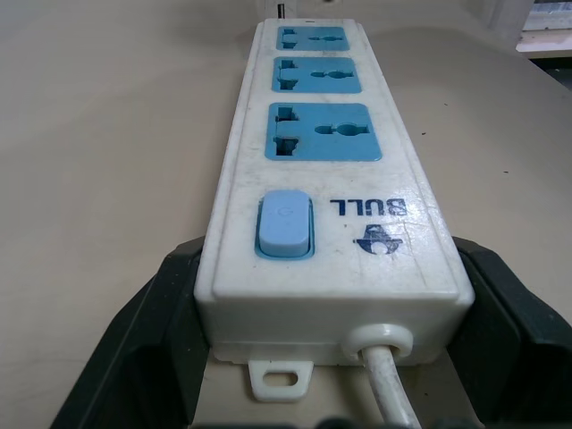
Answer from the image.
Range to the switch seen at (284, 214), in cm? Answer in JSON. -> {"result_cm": 7.9}
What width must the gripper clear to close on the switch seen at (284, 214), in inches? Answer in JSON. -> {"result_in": 0.4}
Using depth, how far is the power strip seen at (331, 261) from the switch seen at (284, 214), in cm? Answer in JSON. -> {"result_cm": 1.5}
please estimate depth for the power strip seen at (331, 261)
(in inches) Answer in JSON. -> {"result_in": 2.9}
